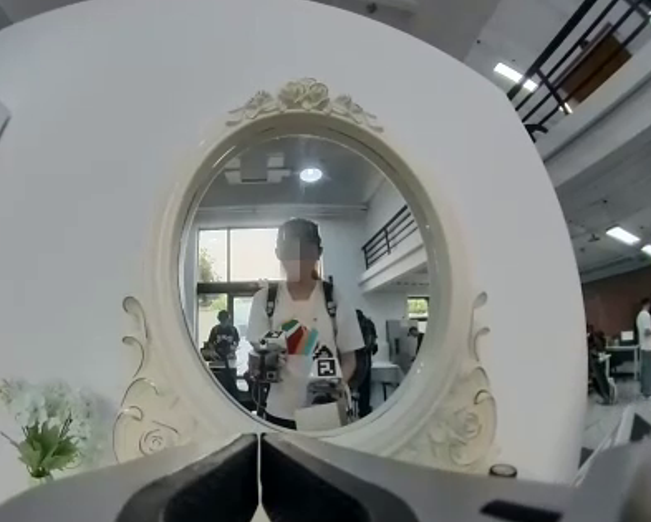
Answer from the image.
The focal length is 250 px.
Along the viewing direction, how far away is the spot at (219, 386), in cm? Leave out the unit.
31.8
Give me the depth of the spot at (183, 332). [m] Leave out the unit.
0.313
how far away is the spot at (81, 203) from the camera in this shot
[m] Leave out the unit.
0.341
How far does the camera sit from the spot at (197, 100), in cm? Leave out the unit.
45.2
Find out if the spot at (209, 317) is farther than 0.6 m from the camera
no
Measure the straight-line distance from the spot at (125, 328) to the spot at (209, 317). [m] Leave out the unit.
0.138
